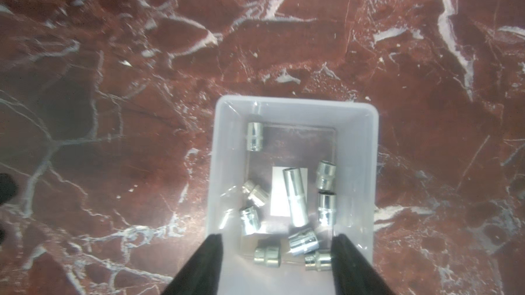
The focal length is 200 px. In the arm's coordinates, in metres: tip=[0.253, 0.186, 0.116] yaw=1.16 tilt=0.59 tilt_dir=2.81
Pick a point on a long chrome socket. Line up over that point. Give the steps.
Long chrome socket: pixel (292, 174)
Where the gripper would land: (281, 200)
Gap right in the image ~ 0.011 m
Gap up in the image ~ 0.024 m
Image right, in the arm's axes = (cos(yaw), sin(yaw)) = (cos(1.16), sin(1.16)) = (0.399, 0.917)
Image up, in the arm's axes = (-sin(yaw), cos(yaw)) = (-0.917, 0.399)
Move = gap right * image right + gap up * image up = 0.011 * (0.399, 0.917) + 0.024 * (-0.917, 0.399) = (-0.018, 0.020) m
Goal = tip + move = (0.253, 0.186) + (-0.018, 0.020) = (0.235, 0.206) m
Length of the move = sqrt((-0.018)**2 + 0.020**2) = 0.027 m
Lined up before the move (within 0.02 m)? 0.027 >= 0.02, so no
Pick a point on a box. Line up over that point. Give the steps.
Box: pixel (312, 131)
Where the gripper would land: (281, 200)
Gap right in the image ~ 0.031 m
Gap up in the image ~ 0.065 m
Image right, in the arm's axes = (cos(yaw), sin(yaw)) = (cos(1.16), sin(1.16)) = (0.399, 0.917)
Image up, in the arm's axes = (-sin(yaw), cos(yaw)) = (-0.917, 0.399)
Move = gap right * image right + gap up * image up = 0.031 * (0.399, 0.917) + 0.065 * (-0.917, 0.399) = (-0.047, 0.054) m
Goal = tip + move = (0.253, 0.186) + (-0.047, 0.054) = (0.206, 0.240) m
Length of the move = sqrt((-0.047)**2 + 0.054**2) = 0.072 m
Lined up before the move (within 0.02 m)? 0.072 >= 0.02, so no
